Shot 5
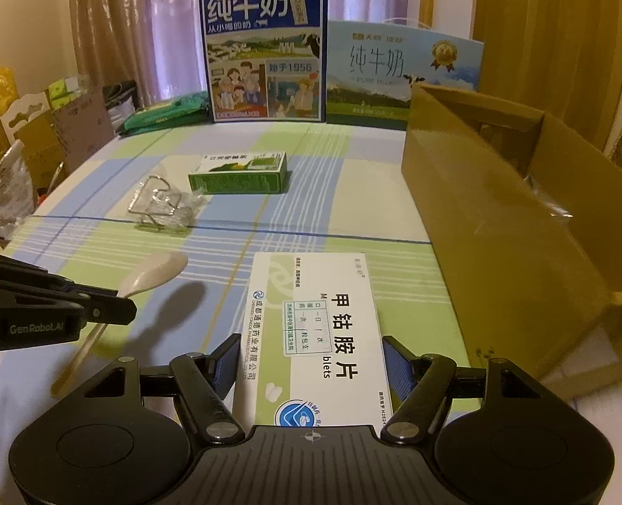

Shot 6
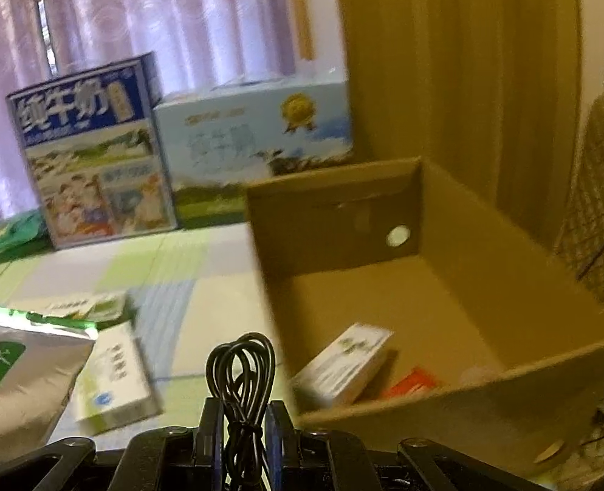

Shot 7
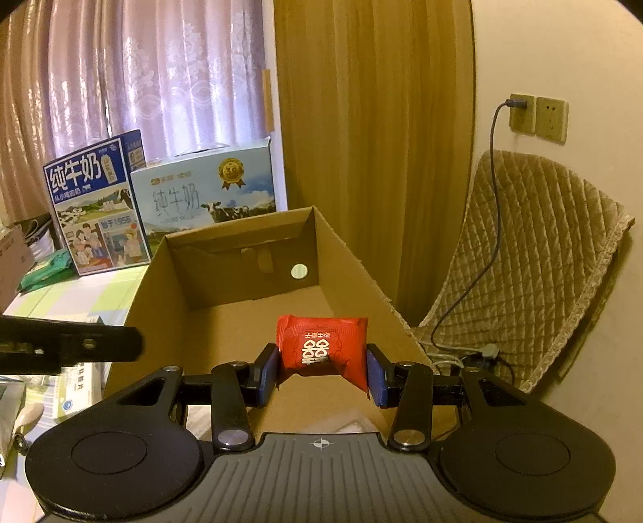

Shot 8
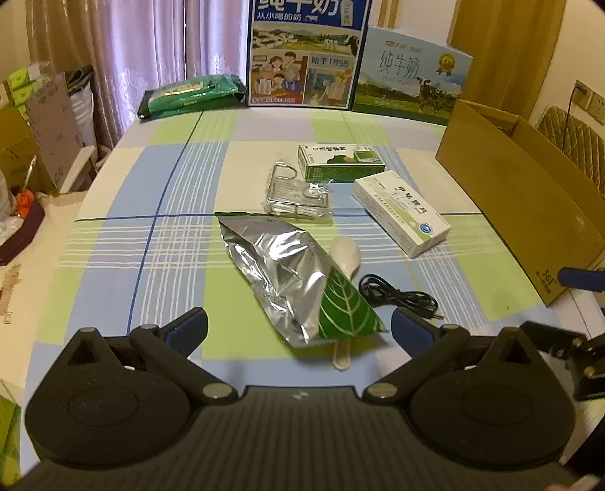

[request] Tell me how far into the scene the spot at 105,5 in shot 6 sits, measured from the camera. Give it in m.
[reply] 1.320m.
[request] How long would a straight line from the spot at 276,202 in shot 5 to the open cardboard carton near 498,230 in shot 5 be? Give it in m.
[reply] 0.247m.
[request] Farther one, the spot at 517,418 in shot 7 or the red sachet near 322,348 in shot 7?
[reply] The red sachet near 322,348 in shot 7.
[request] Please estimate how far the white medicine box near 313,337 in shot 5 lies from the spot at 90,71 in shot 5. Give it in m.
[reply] 2.084m.
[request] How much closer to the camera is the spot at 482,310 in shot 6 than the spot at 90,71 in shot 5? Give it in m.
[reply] 0.836m.
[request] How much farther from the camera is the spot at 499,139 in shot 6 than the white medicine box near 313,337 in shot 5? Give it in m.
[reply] 0.687m.
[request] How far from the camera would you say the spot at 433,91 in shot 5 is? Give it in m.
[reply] 0.319m.
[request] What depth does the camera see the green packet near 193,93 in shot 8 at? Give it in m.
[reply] 0.469m.
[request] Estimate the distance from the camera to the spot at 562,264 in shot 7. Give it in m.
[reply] 0.405m.
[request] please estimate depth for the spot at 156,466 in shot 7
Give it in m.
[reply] 0.043m.
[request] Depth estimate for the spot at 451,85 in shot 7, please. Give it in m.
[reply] 0.591m.
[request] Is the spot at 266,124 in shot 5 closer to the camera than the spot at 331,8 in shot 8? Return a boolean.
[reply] False
